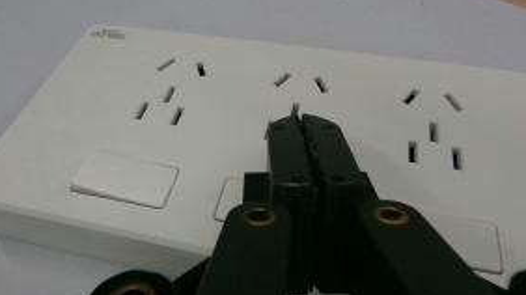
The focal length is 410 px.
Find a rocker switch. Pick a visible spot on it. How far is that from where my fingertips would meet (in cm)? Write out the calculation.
Where the fingertips would meet: at (298, 148), depth ≈ 11.2 cm
Rocker switch: at (125, 180), depth ≈ 11.7 cm
Ahead = object depth - fingertip depth = 11.7 - 11.2 = 0.5 cm
Right of the fingertips ≈ -4.9 cm
Down from the fingertips ≈ 1.0 cm
Total distance = sqrt(ahead^2 + right^2 + down^2) = sqrt(0.5^2 + (-4.9)^2 + 1.0^2) = 5.0 cm
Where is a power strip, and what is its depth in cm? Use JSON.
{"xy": [152, 133], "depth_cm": 12.9}
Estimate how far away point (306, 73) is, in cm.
14.4
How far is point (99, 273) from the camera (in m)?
0.125
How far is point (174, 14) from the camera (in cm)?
21.5
